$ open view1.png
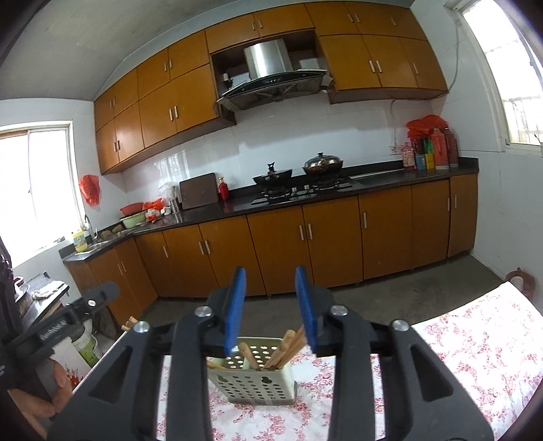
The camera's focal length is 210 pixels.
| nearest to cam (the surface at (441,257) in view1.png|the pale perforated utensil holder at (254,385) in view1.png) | the pale perforated utensil holder at (254,385) in view1.png |
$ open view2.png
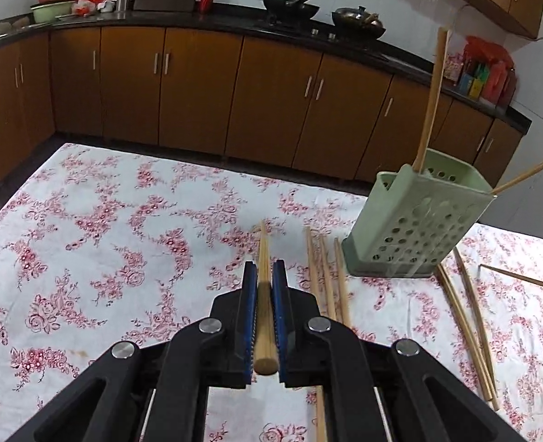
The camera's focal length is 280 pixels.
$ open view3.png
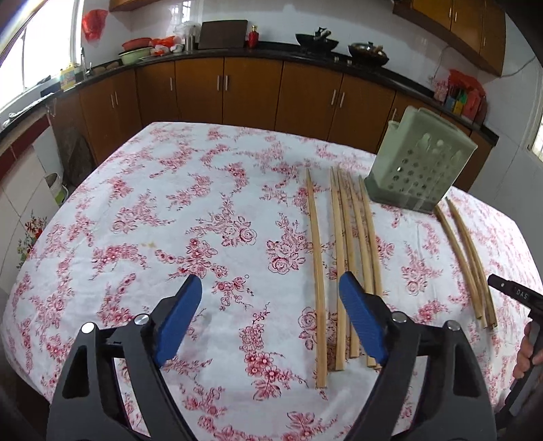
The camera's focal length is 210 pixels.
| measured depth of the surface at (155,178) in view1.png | 2.08 m |
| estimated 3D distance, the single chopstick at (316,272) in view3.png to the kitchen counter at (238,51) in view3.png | 1.48 m |
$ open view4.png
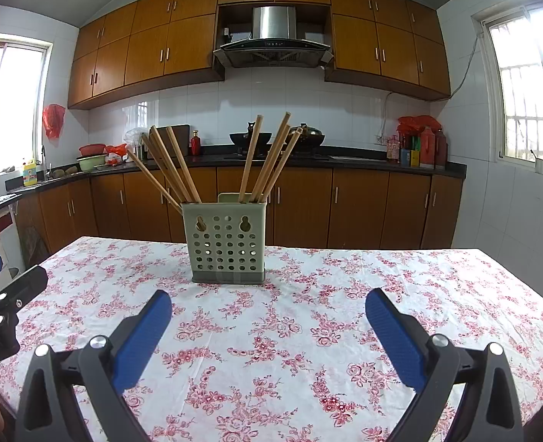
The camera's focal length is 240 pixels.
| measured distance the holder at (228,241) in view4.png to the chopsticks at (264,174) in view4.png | 0.12 m |
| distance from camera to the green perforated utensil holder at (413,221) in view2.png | 0.25 m |
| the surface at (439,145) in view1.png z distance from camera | 1.20 m |
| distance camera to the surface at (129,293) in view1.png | 1.43 m |
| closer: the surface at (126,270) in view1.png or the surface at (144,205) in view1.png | the surface at (126,270) in view1.png |
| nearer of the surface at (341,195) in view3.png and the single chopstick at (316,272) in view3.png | the single chopstick at (316,272) in view3.png |
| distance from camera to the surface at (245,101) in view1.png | 1.51 m |
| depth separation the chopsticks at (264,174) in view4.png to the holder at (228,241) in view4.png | 0.05 m |
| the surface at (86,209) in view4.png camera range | 1.48 m |
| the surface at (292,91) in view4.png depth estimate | 1.83 m |
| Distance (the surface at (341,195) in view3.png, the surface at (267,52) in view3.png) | 1.37 m |
